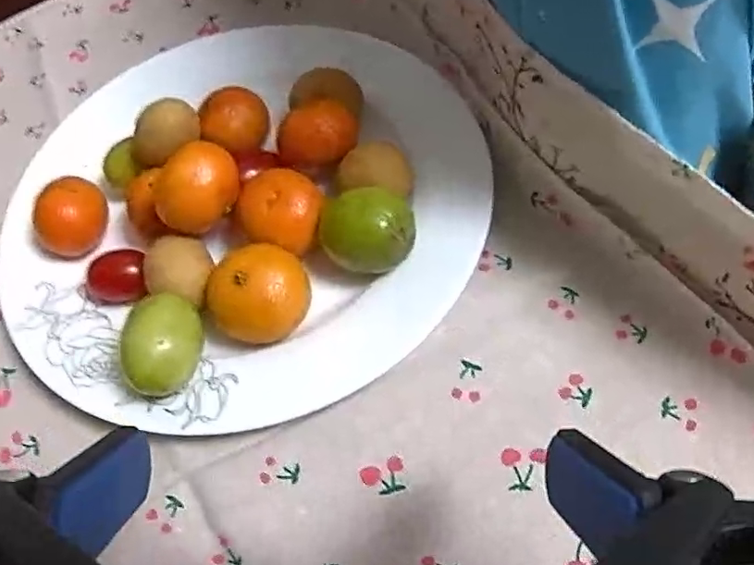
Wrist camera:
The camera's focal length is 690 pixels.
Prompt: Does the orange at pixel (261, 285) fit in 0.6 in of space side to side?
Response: no

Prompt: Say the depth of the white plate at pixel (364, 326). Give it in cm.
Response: 22.6 cm

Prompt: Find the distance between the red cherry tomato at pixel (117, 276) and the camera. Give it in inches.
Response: 9.6 in

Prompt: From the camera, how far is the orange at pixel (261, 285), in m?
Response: 0.219 m

